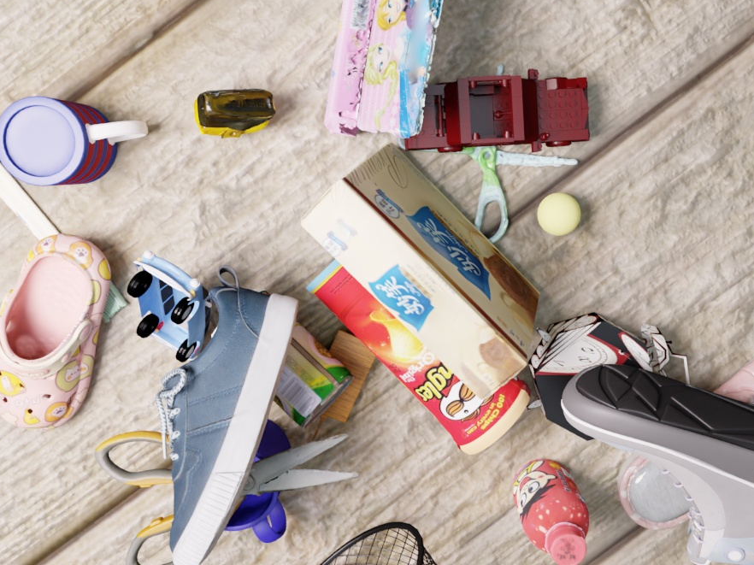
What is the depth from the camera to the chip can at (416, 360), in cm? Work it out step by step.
Opposite edges: (334, 261), (502, 436)
Real span across the view ≈ 22.3 cm
Span in pixels = √((502 - 334)² + (436 - 261)²) = 243 px
Focal length ≈ 780 px
Distance from the camera = focal length · real span / span in pixels = 780 · 22.3 / 243 = 71.6 cm
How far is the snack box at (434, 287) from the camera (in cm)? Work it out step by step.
Opposite edges: (341, 178), (527, 364)
Real span across the view ≈ 22.6 cm
Span in pixels = √((527 - 341)² + (364 - 178)²) = 263 px
Distance from the camera = focal length · real span / span in pixels = 780 · 22.6 / 263 = 67.0 cm
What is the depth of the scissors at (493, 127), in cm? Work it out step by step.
Opposite edges: (587, 103), (474, 218)
Real span across the view ≈ 15.2 cm
Span in pixels = √((587 - 474)² + (218 - 103)²) = 161 px
Distance from the camera = focal length · real span / span in pixels = 780 · 15.2 / 161 = 73.6 cm
